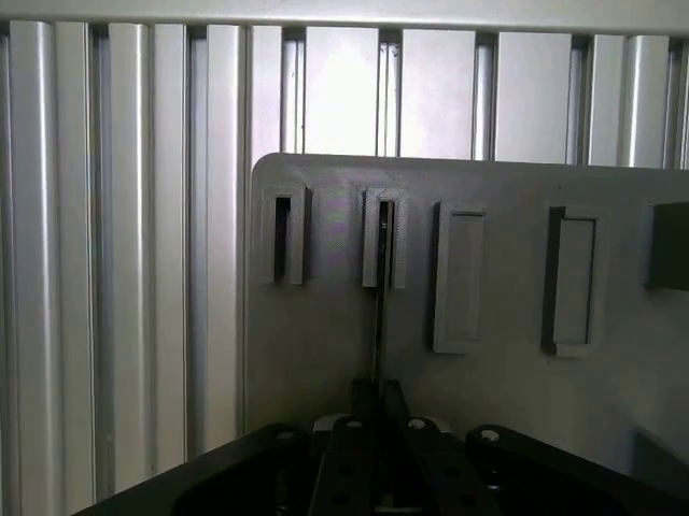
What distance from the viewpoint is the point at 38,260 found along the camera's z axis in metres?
0.18

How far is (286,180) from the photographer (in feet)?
0.55

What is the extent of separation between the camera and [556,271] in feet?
0.54

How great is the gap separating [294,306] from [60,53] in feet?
0.47

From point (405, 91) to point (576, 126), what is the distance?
0.07 metres

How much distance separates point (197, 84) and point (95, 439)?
0.16 meters

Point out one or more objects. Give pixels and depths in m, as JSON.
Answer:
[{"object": "grey fixture plate", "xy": [505, 388], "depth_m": 0.172}, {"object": "slotted grey holder block", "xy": [385, 238], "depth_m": 0.154}, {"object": "empty slotted holder", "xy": [284, 238], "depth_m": 0.154}]

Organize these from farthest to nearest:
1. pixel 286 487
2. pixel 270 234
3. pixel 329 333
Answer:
1. pixel 329 333
2. pixel 270 234
3. pixel 286 487

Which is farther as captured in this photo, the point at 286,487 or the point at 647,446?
the point at 647,446

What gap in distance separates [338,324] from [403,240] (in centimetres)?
4.6

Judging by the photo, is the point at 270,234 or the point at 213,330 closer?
the point at 270,234

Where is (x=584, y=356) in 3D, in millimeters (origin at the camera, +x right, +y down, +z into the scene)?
(93, 36, 163)

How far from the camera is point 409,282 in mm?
170

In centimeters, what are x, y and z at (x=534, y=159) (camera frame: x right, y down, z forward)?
(7.9, -4.3, 17.5)

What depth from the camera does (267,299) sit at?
0.17 metres

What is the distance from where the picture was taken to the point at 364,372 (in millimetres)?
172

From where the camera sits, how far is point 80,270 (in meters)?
0.18

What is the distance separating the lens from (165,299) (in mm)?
179
